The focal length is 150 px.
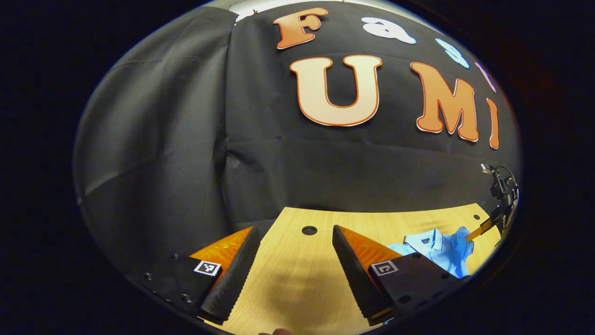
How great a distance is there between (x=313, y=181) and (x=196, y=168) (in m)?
0.439

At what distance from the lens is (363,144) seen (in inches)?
19.03

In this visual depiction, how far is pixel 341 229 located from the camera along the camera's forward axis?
0.428 ft

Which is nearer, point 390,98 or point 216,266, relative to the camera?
point 216,266

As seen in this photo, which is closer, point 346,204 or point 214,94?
point 214,94

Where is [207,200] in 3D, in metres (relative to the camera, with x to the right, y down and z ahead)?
(-0.306, 0.125, 0.434)

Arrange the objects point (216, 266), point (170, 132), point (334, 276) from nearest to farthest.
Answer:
point (216, 266) < point (334, 276) < point (170, 132)

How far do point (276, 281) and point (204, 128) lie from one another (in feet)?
1.824

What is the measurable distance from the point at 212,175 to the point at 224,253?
430 mm

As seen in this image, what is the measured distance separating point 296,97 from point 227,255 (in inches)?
22.52

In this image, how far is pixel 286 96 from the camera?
20.68 inches

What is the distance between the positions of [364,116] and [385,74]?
0.707ft

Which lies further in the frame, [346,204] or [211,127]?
[346,204]

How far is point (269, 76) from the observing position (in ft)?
1.663

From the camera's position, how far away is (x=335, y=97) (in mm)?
459

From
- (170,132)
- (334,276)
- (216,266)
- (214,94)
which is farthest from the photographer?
(214,94)

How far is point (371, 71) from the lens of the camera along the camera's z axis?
37.1cm

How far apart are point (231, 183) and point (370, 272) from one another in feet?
1.767

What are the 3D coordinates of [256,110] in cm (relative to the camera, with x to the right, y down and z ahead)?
(-15.6, -24.7, 52.4)

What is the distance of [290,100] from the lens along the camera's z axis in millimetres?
525

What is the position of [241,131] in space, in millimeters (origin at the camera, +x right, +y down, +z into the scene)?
(-206, -152, 514)

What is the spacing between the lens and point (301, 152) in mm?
575

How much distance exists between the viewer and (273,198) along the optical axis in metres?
0.618
